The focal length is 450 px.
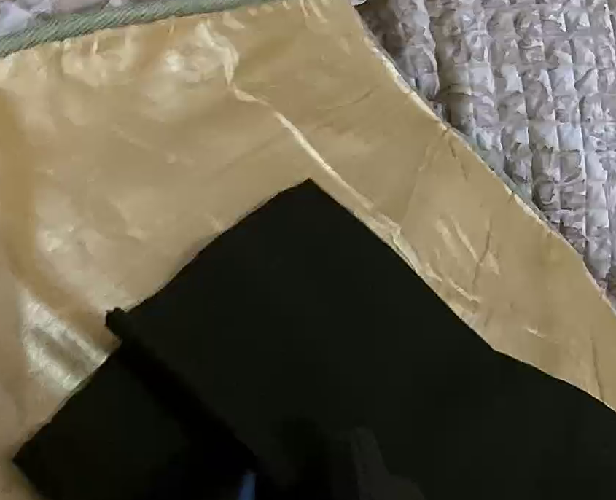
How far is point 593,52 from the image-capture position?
1.322 ft

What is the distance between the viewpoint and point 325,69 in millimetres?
328

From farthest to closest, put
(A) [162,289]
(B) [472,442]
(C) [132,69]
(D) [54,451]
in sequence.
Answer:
(C) [132,69] > (B) [472,442] > (A) [162,289] > (D) [54,451]

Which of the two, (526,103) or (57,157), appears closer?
(57,157)

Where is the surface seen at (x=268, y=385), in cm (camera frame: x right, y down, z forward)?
(-1.2, 4.1, 13.0)

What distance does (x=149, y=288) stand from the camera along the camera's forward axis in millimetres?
132

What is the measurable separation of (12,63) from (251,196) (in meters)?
0.119

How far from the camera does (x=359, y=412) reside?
143 millimetres

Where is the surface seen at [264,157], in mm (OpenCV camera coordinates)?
(-21, -45, 214)

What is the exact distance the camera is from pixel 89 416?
0.097 metres

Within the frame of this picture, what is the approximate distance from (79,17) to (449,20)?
0.383m

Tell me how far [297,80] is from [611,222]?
15.93 inches

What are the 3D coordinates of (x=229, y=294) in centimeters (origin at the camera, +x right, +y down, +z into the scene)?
(-2.6, 1.5, 14.7)

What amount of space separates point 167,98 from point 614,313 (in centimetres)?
49.2

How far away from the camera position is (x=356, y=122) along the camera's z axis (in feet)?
1.001

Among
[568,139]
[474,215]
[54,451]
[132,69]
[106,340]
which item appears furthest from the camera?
[568,139]

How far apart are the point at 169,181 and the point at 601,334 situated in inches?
15.63

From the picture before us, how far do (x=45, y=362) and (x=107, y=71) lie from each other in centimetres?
13.8

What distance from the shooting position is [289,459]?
11.4cm

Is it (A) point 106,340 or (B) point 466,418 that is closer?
(A) point 106,340

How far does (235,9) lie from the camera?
26.1 centimetres

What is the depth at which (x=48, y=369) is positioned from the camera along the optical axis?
0.321ft

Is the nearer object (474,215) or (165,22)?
(165,22)
